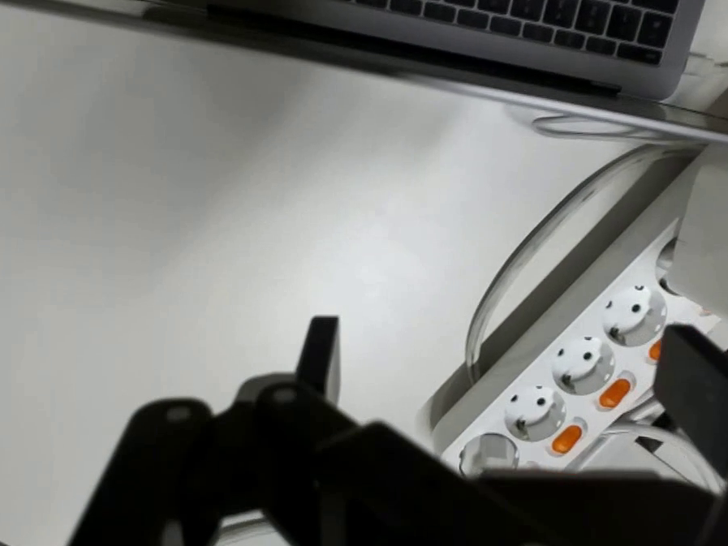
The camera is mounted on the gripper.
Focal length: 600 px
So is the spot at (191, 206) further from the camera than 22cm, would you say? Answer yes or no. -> yes
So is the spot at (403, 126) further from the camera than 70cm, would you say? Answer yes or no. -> no
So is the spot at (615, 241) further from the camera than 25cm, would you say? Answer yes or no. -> yes
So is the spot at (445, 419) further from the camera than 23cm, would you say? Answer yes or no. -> yes
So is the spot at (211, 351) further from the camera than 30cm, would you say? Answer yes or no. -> yes
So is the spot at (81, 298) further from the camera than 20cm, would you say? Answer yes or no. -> yes
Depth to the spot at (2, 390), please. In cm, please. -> 39.9
